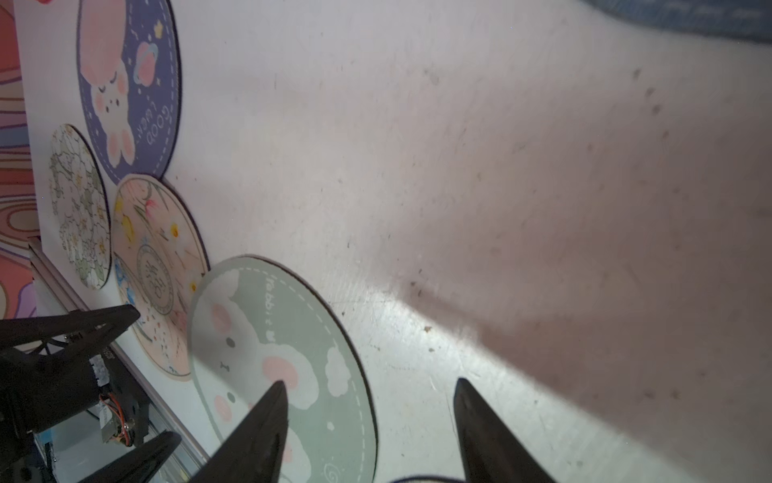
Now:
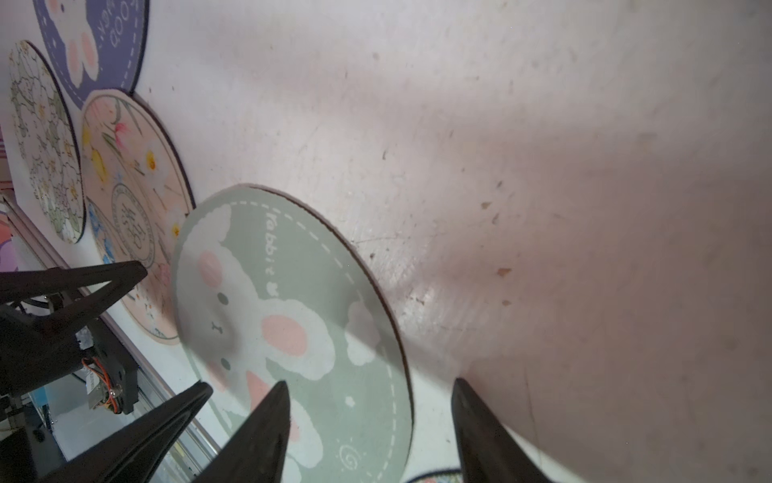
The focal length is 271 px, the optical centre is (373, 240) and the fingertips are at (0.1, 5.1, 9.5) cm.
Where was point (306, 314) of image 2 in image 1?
[296, 356]
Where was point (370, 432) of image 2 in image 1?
[346, 451]
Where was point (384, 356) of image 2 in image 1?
[354, 389]
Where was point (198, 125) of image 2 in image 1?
[215, 208]
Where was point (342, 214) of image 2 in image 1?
[321, 282]
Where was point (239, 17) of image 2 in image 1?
[248, 140]
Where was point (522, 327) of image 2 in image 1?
[442, 367]
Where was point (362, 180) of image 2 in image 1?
[335, 260]
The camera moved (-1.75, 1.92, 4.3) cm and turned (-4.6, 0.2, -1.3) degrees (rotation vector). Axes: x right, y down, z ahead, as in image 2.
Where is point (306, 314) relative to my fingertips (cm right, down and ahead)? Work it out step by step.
In image 1: (296, 356)
Lens distortion: small, but non-square pixels can throw off triangulation
Depth ≈ 13.3 cm
Right of the camera ≈ -3.3 cm
Down from the camera ≈ 3.4 cm
Offset = (right, down, depth) − fingertips = (-3.3, 3.4, 13.3) − (0.1, 5.1, 9.5) = (-3.4, -1.7, 3.8) cm
Between the fingers? no
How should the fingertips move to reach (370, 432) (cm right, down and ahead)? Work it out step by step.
In image 1: (346, 451)
Lens distortion: small
With the camera's turn undone = (346, 451) rotated by (4.6, -0.2, 1.3) degrees = (342, 417)
Parallax in x = 342 − 370 = -28 px
Pixels from centre = 342 − 373 = -31 px
Depth = (focal length × move right − pixels from centre × move ahead) ÷ parallax = (271 × (-1.75) − (-31) × 4.3) ÷ (-28) = (-474.25 − (-133.3)) ÷ (-28) = -340.95 ÷ (-28) = 12.2 cm
Right of the camera ≈ -0.1 cm
Down from the camera ≈ 8.1 cm
Offset = (right, down, depth) − fingertips = (-0.1, 8.1, 12.2) − (0.1, 5.1, 9.5) = (-0.2, 3.0, 2.7) cm
Between the fingers? no
